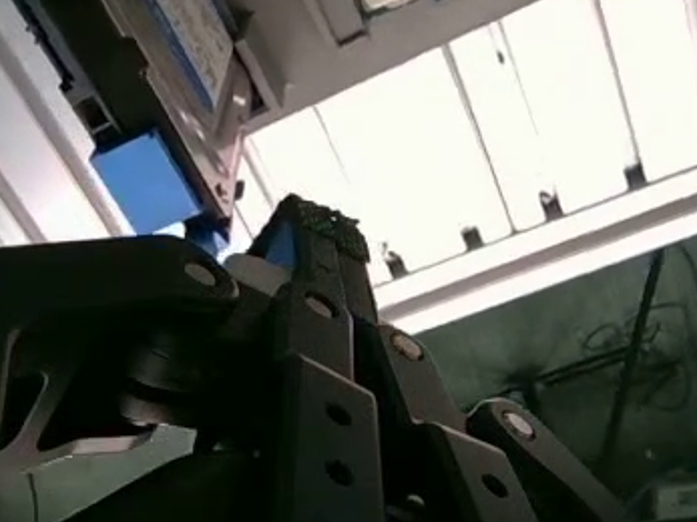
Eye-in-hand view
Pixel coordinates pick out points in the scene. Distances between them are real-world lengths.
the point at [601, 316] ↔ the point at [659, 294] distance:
10.0 cm
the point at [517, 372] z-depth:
148.4 cm
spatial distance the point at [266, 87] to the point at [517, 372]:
124.6 cm
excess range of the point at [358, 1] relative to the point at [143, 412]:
22.9 cm
